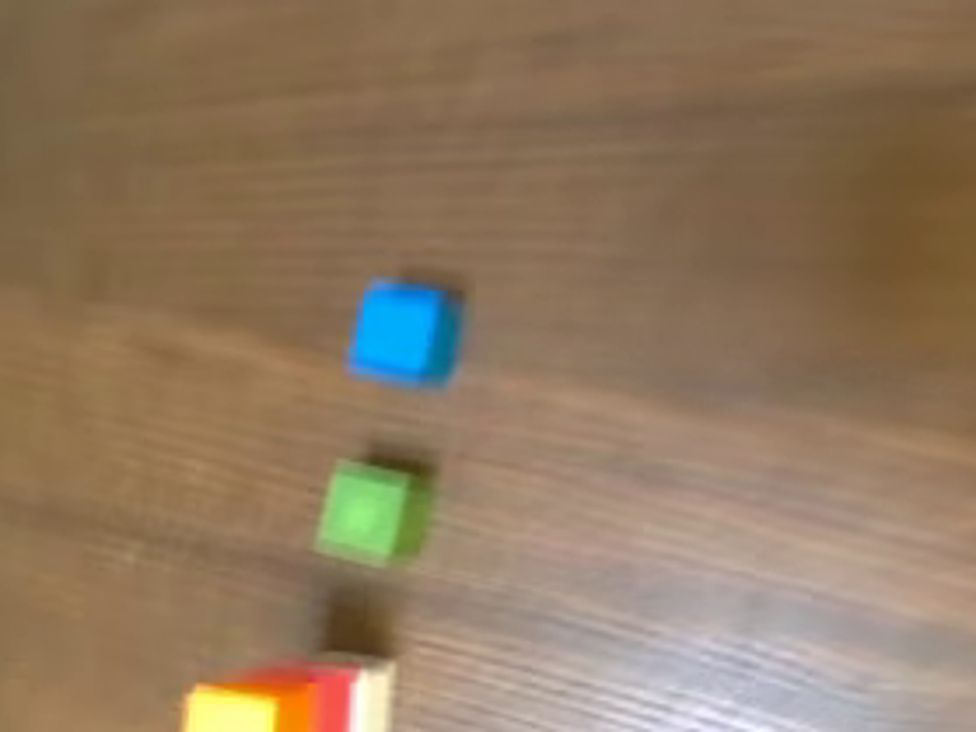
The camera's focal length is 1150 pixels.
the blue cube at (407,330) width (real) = 0.03m
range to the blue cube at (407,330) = 0.37m
